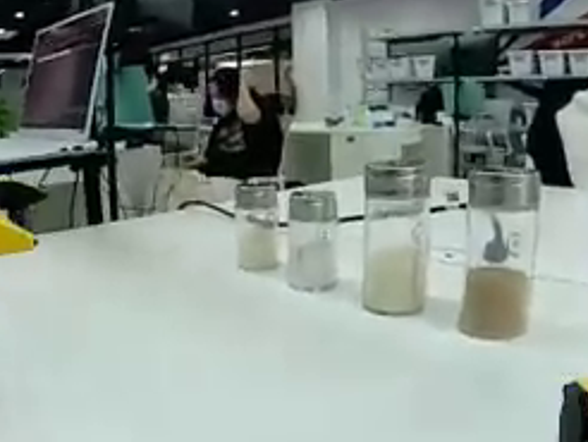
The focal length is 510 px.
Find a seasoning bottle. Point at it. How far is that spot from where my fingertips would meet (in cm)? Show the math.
Where the fingertips would meet: pixel (317, 368), depth ≈ 12.8 cm
Seasoning bottle: pixel (395, 256), depth ≈ 38.9 cm
Forward = object depth - fingertip depth = 38.9 - 12.8 = 26.1 cm
Right of the fingertips ≈ 8.4 cm
Down from the fingertips ≈ 1.9 cm
Distance = sqrt(forward^2 + right^2 + down^2) = sqrt(26.1^2 + 8.4^2 + 1.9^2) = 27.5 cm
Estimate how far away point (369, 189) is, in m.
0.401
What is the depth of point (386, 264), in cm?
39.4
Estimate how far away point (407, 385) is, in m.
0.284
